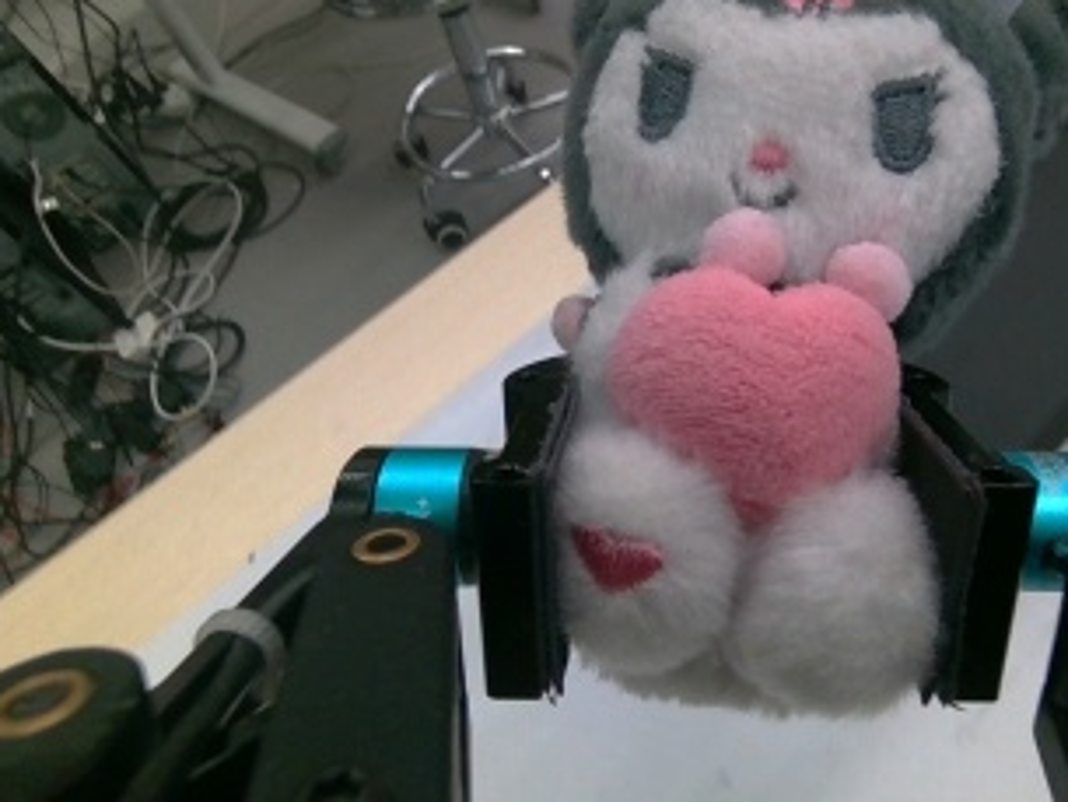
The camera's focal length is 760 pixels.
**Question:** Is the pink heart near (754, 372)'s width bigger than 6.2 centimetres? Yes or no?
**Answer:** No

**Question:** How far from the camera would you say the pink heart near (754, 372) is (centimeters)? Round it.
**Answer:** 7

